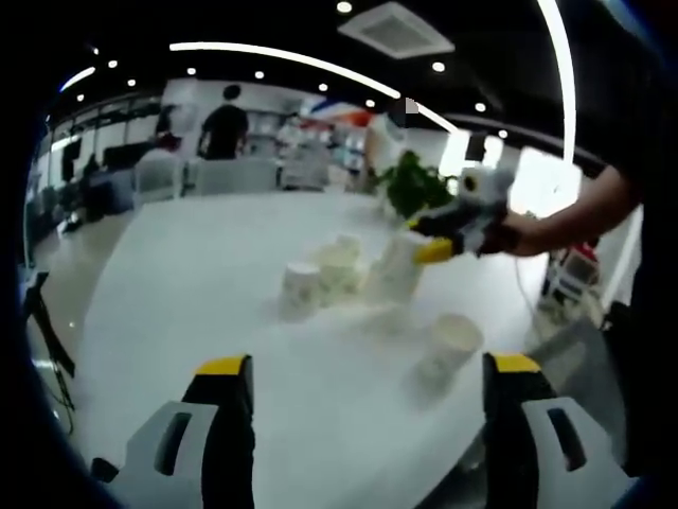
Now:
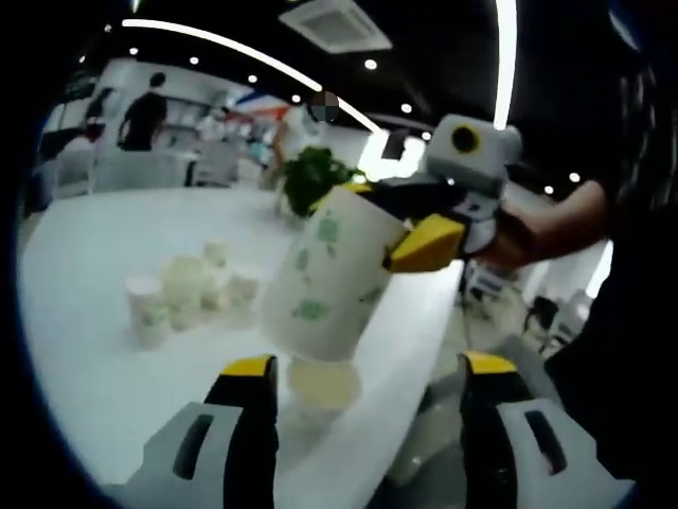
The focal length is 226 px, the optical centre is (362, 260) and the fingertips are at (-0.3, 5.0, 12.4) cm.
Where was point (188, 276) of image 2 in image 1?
[337, 260]
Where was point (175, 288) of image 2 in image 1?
[330, 270]
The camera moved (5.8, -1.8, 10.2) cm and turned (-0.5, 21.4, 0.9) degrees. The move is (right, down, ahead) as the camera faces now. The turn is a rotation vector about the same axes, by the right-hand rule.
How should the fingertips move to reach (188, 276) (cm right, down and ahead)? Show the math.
Same point in image 1: (337, 260)
Lens distortion: too large to triangulate
Depth ≈ 23.1 cm
Right of the camera ≈ -23.0 cm
Down from the camera ≈ 2.0 cm
Offset = (right, down, depth) - fingertips = (-23.0, 2.0, 23.1) - (-0.3, 5.0, 12.4) = (-22.7, -3.0, 10.7) cm
Is that point where the fingertips would close? no
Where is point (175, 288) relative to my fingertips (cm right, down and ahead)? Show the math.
Same point in image 1: (330, 270)
Lens distortion: too large to triangulate
Depth ≈ 20.7 cm
Right of the camera ≈ -23.3 cm
Down from the camera ≈ 3.5 cm
Offset = (right, down, depth) - fingertips = (-23.3, 3.5, 20.7) - (-0.3, 5.0, 12.4) = (-23.0, -1.5, 8.3) cm
Is that point where the fingertips would close? no
